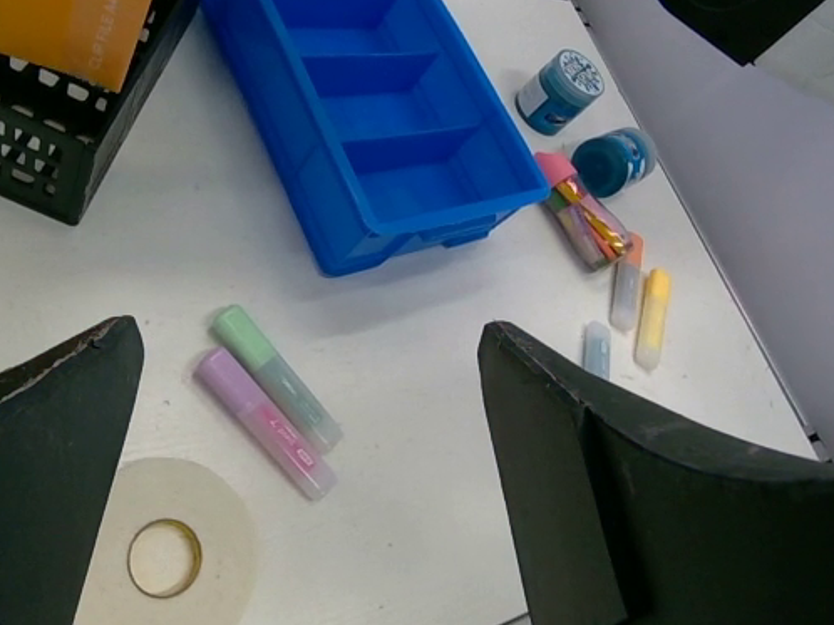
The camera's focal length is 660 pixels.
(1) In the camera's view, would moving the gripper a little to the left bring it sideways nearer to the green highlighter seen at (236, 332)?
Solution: yes
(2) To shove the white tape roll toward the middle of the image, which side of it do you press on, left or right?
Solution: left
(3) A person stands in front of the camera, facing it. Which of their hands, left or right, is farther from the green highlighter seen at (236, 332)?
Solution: left
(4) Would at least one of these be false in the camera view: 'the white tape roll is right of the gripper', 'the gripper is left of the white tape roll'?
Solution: yes
